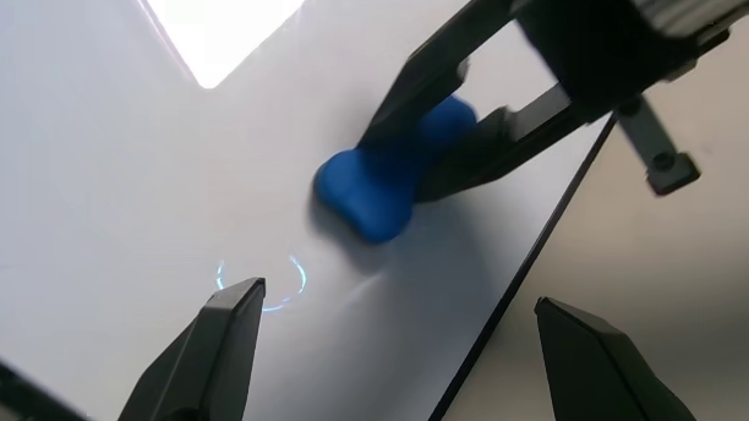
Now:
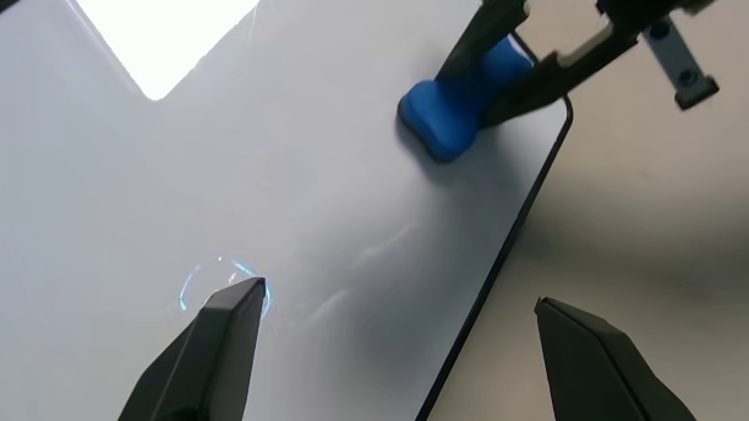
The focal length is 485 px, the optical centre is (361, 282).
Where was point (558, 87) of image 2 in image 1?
moved
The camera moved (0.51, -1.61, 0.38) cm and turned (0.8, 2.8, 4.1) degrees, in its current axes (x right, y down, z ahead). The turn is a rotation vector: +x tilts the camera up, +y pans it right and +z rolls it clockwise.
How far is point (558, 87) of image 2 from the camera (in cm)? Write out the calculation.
Same point in image 1: it moved, so can't triangulate
Depth ≈ 22.9 cm
